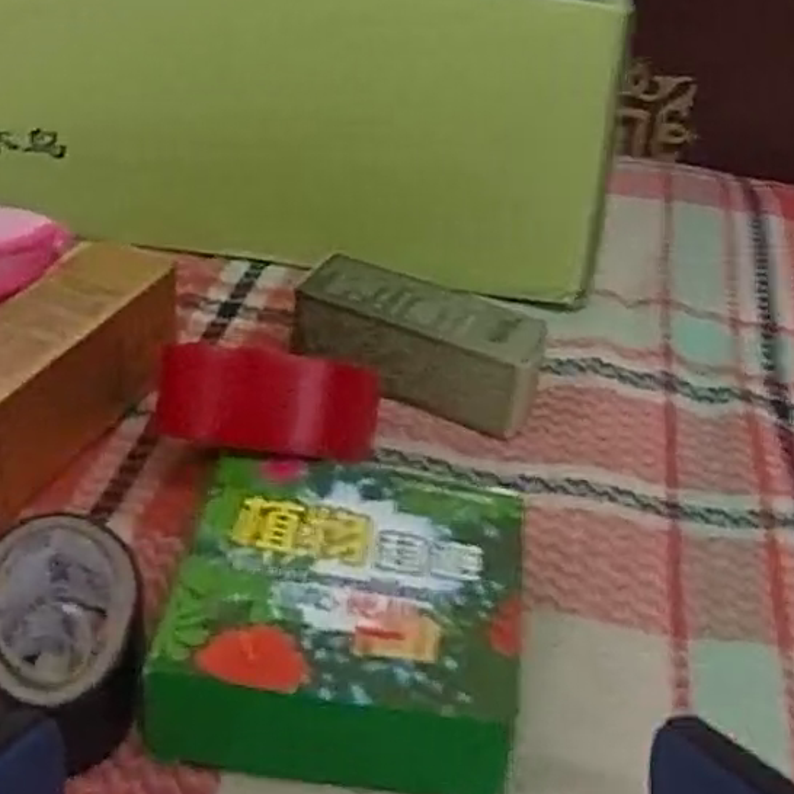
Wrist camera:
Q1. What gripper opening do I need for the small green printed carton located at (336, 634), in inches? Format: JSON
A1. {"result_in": 2.3}

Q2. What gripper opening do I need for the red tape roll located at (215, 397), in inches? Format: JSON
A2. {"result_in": 0.8}

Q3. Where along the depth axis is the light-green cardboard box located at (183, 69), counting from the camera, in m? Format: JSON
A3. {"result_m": 0.283}

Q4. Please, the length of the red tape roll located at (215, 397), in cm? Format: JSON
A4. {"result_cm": 4.5}

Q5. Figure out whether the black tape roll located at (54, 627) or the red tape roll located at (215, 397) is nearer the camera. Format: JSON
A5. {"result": "black tape roll"}

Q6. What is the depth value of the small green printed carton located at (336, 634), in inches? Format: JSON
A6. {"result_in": 7.0}

